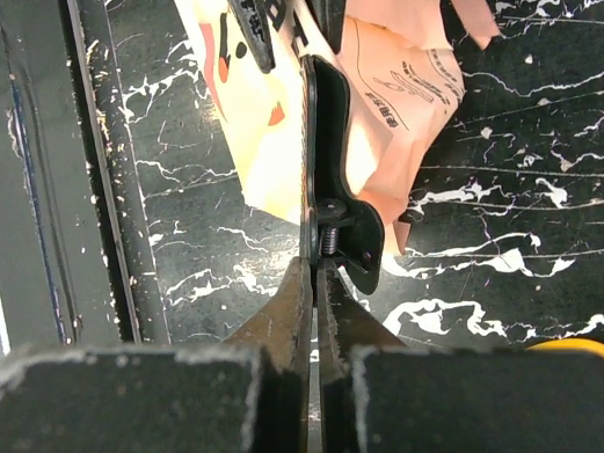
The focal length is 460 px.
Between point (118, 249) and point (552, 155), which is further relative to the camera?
point (118, 249)

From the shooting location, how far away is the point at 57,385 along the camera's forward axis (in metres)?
0.034

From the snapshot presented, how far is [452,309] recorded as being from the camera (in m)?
0.287

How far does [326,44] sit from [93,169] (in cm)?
30.4

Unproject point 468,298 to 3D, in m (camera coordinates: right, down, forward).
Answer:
(0.105, 0.045, 0.283)

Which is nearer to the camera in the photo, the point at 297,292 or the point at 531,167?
the point at 297,292

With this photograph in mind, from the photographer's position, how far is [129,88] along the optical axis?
35.8cm

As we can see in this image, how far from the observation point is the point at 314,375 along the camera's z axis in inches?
3.66

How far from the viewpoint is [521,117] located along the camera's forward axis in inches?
10.45

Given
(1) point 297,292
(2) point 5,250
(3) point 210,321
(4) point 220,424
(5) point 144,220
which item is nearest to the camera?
(4) point 220,424

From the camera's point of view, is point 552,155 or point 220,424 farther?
point 552,155

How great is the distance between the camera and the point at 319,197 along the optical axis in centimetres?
14.2

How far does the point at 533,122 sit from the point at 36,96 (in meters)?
0.386

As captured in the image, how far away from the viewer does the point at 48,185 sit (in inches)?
15.29

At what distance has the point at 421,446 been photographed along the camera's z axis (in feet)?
0.099

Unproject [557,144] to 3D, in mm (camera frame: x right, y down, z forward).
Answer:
(151, -49, 260)

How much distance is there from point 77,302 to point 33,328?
0.174 feet

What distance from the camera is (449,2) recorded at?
0.274m

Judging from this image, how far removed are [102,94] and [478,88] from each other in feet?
0.952

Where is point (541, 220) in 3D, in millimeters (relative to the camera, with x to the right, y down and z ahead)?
(144, -3, 266)

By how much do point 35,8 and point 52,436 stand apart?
0.451m

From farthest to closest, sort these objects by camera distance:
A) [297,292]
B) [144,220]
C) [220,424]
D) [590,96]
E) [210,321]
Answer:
[144,220]
[210,321]
[590,96]
[297,292]
[220,424]

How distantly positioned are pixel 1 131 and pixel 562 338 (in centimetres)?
46.3
